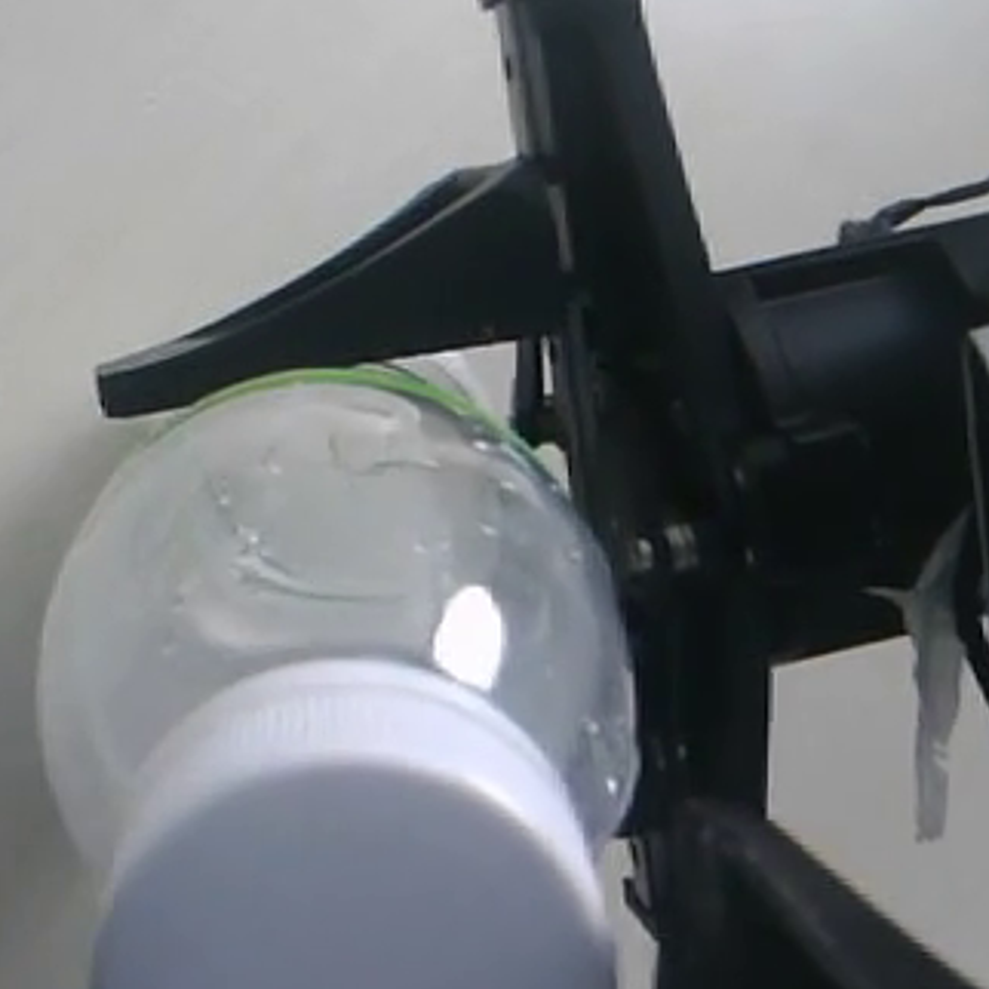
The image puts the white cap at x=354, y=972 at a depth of 11 centimeters.
